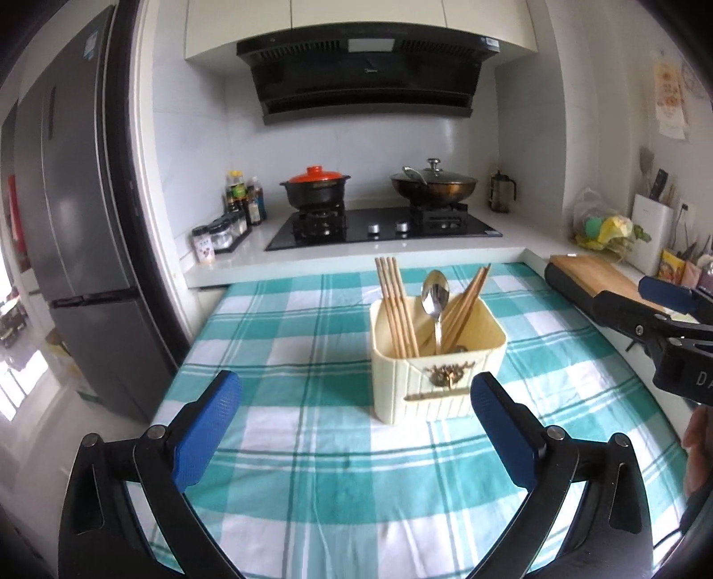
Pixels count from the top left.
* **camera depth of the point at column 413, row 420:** 33.7cm
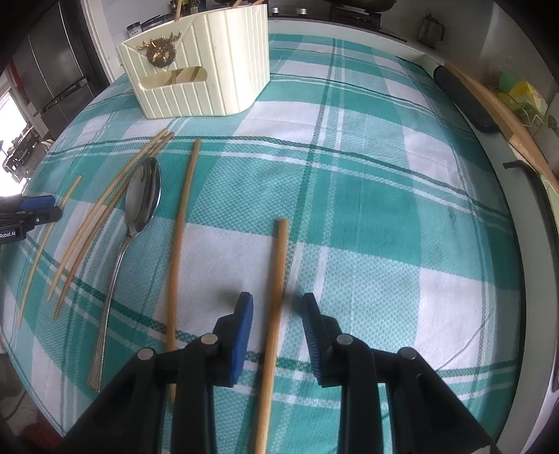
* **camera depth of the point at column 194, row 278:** 13.6cm
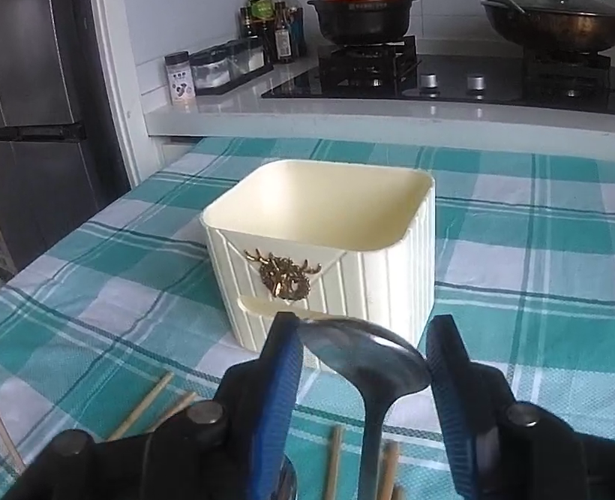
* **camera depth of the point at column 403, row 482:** 27.4cm
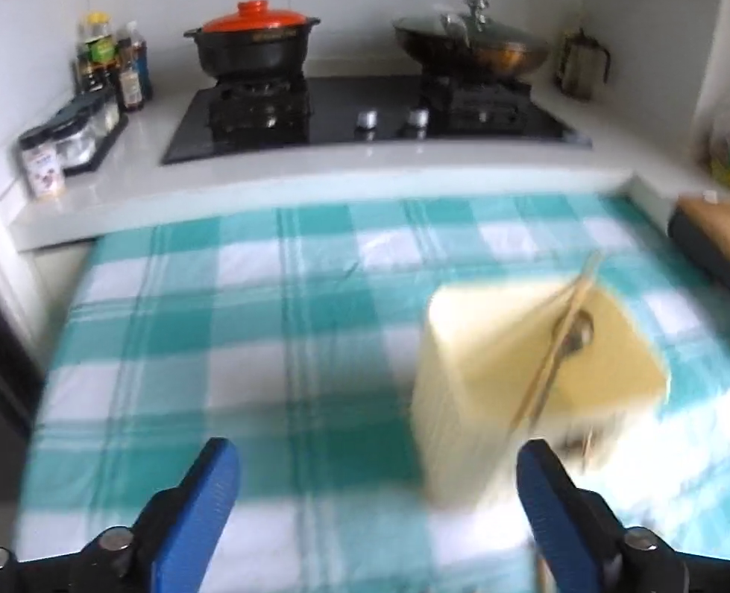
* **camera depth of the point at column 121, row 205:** 58.1cm
